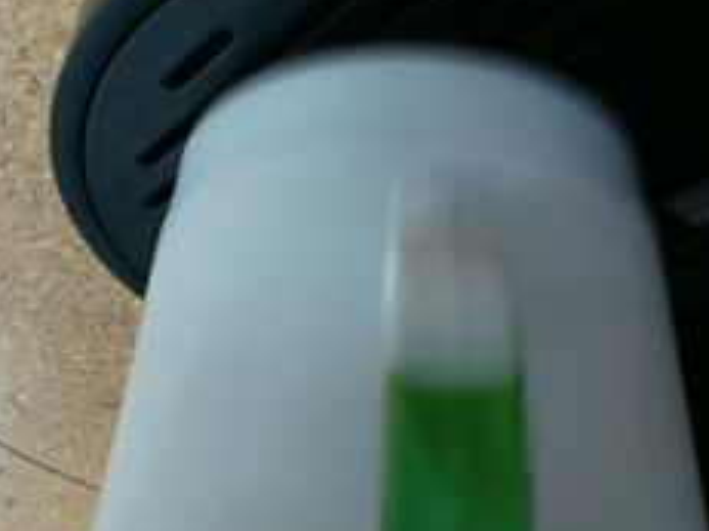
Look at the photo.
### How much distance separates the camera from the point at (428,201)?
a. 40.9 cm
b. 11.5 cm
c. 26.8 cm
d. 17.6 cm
b. 11.5 cm

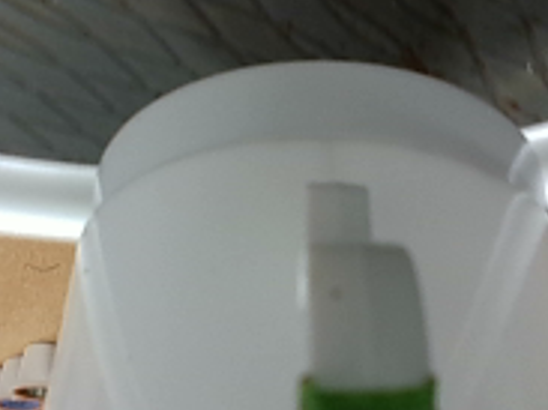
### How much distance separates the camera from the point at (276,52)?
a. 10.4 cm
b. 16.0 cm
b. 16.0 cm

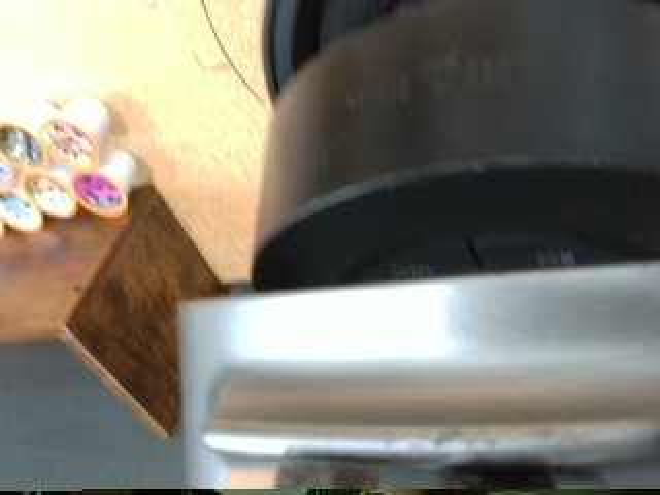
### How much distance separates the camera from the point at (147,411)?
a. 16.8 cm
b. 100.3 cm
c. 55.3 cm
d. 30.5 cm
c. 55.3 cm

